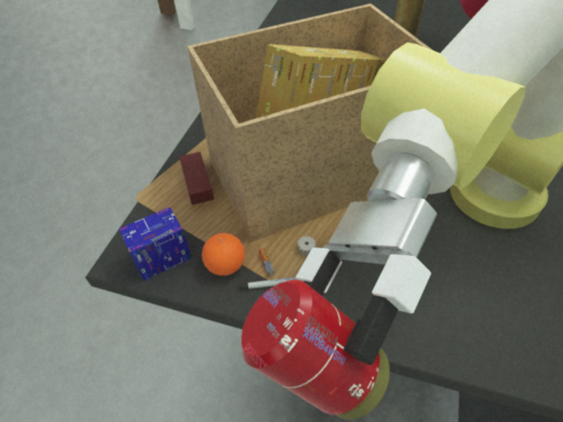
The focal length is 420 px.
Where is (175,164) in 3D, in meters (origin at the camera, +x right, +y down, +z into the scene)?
(-0.190, -0.083, 0.755)

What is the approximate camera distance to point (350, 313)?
0.564m

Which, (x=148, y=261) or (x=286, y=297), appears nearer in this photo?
(x=286, y=297)

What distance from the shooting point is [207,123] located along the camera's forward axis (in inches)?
25.47

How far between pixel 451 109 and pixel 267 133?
0.691 feet

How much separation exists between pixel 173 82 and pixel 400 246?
249.9cm

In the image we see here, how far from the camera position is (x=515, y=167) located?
57.5cm

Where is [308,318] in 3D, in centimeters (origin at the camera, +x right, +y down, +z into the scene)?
(1.9, 7.5, 29.2)

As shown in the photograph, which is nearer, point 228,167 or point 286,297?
point 286,297

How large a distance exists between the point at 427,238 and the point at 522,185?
0.150 meters

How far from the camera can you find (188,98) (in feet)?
8.079

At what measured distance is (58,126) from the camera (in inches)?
91.05

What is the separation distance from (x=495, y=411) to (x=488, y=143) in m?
0.929

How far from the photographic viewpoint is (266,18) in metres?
1.111

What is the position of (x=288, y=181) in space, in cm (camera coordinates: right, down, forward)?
(0.9, -4.1, 57.6)

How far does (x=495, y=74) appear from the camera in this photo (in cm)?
37.8

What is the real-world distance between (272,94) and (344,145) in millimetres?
120

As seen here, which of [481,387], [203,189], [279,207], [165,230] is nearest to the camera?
[481,387]

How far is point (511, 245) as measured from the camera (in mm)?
630

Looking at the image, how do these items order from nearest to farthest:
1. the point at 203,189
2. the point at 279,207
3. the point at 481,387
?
the point at 481,387 → the point at 279,207 → the point at 203,189

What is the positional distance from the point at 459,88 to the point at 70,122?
7.883 ft

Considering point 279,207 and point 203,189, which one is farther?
point 203,189

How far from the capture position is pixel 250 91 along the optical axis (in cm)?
68.3
